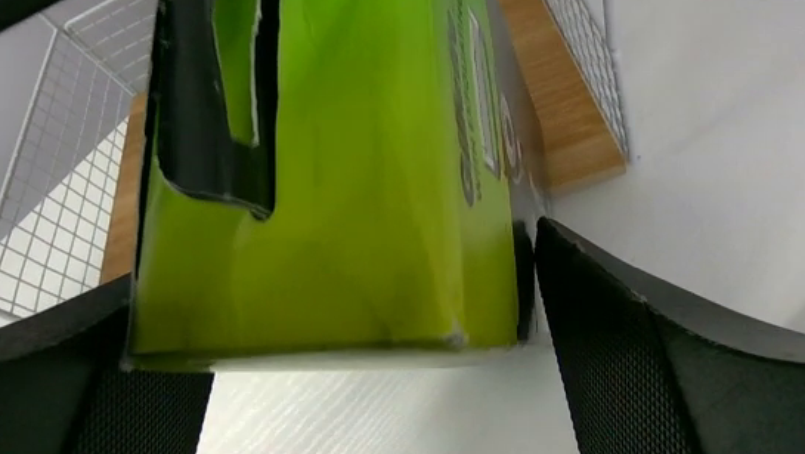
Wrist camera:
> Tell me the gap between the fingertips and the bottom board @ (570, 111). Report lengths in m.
0.160 m
